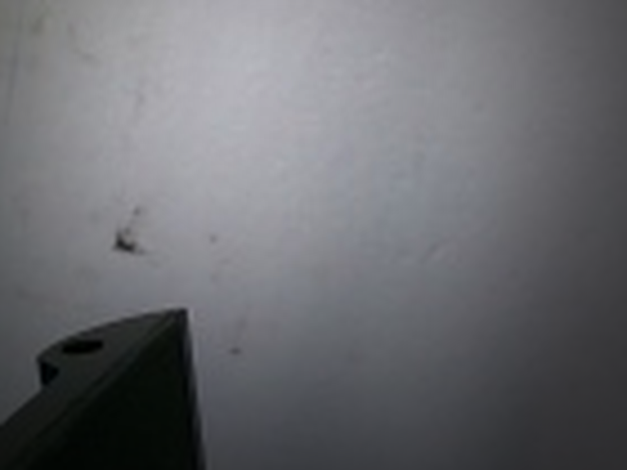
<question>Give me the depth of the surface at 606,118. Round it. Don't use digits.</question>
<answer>twenty-five centimetres</answer>
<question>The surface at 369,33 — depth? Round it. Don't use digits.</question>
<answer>twenty-seven centimetres</answer>
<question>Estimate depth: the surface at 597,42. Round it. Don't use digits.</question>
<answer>twenty-six centimetres</answer>
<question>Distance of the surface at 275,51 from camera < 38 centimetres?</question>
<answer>yes</answer>
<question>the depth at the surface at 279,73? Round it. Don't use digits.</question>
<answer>twenty-eight centimetres</answer>
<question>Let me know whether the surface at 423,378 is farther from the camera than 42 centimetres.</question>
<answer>no</answer>
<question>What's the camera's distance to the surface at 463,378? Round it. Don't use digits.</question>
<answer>twenty-six centimetres</answer>
